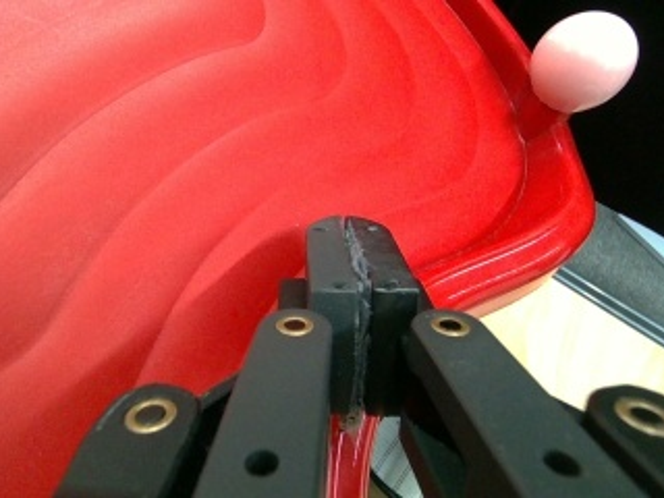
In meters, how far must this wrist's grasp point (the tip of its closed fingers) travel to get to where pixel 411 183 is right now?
0.051

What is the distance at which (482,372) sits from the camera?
0.205ft

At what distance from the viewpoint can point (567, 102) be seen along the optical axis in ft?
0.528

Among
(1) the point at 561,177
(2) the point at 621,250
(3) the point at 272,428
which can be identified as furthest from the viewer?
(2) the point at 621,250

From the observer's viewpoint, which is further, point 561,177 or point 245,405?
point 561,177

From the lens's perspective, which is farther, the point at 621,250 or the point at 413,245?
the point at 621,250

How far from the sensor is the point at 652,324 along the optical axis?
134.3 cm

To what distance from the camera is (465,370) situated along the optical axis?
0.063 m

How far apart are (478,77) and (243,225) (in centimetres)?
11.3

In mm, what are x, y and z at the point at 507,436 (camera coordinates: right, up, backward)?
(19, -21, -51)

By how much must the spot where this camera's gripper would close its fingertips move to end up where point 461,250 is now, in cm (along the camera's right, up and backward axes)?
(3.9, 0.2, -3.2)

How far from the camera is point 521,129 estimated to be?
0.574 feet

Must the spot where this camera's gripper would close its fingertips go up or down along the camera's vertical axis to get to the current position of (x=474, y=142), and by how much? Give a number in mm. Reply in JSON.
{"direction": "up", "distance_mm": 40}

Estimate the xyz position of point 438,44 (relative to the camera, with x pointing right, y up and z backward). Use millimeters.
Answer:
(41, 78, -175)

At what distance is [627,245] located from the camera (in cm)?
150.6

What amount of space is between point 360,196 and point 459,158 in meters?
0.044

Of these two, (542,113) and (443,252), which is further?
(542,113)

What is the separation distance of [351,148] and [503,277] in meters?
0.060

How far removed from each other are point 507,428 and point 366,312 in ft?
0.108

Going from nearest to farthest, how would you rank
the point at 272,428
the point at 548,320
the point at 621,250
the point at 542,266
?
1. the point at 272,428
2. the point at 542,266
3. the point at 548,320
4. the point at 621,250

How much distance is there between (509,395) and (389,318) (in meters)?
0.026

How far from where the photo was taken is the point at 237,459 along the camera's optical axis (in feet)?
0.153

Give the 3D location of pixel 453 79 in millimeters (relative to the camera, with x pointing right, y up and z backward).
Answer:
(45, 63, -172)

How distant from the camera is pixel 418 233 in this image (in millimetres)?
143

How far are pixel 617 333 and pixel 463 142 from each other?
0.471m

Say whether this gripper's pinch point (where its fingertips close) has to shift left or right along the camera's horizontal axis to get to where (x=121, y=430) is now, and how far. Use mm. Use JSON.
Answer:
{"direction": "left", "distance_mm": 27}

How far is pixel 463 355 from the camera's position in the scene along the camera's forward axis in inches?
2.60
